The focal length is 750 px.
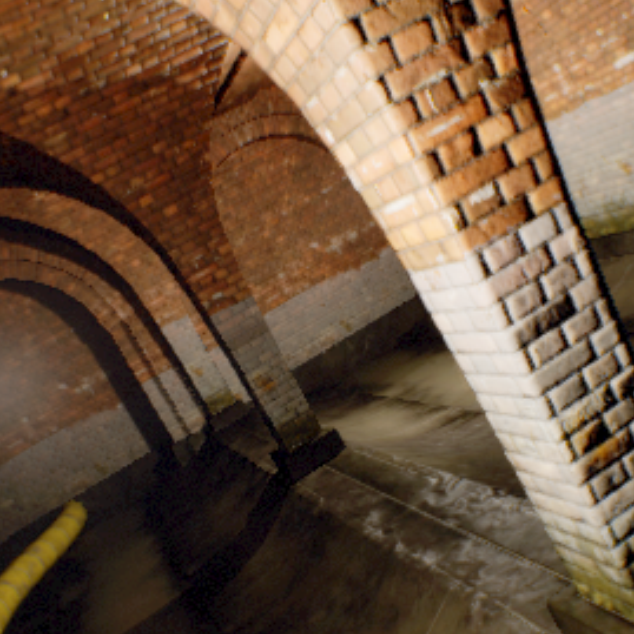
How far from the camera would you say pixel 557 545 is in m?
3.10

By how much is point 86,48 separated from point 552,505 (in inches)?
194

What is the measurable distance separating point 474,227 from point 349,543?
3.55 metres

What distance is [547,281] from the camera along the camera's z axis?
2668 millimetres

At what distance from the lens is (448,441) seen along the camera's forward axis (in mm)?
7169

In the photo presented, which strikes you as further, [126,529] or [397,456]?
[126,529]

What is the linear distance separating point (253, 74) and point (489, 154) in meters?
8.70

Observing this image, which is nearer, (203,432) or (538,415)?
(538,415)

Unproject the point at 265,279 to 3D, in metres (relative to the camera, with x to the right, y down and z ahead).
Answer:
(-0.90, -0.57, 12.84)

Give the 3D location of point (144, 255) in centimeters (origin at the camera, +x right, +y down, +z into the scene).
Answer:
(-261, -87, 1143)

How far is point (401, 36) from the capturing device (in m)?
2.46

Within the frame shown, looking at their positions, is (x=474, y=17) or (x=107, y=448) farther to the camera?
(x=107, y=448)

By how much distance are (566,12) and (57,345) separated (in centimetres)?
854

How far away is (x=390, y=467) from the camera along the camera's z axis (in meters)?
6.42

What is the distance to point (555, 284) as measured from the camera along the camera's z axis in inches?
105

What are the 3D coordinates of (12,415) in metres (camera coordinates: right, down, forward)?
(-4.86, 1.62, 11.78)

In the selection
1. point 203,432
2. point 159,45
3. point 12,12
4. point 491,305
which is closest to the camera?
point 491,305

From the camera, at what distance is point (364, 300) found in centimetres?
1337

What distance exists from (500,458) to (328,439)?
194 cm

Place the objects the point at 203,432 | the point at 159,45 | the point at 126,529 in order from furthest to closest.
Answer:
the point at 203,432, the point at 126,529, the point at 159,45

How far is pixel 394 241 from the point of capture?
295 cm

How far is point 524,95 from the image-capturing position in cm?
263

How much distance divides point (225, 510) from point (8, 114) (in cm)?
484
